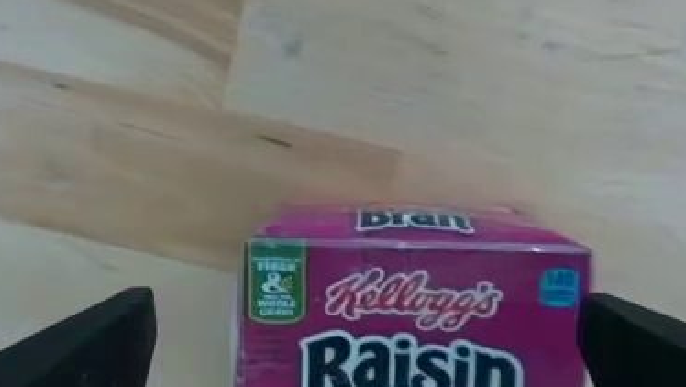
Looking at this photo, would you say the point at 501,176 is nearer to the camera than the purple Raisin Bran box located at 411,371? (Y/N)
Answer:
N
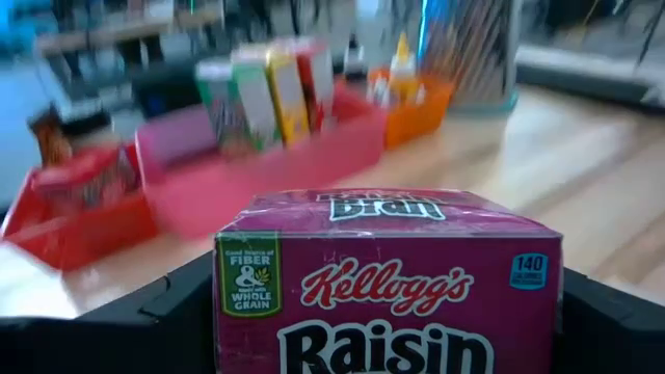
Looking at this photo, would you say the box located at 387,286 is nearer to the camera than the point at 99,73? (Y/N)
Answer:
Y
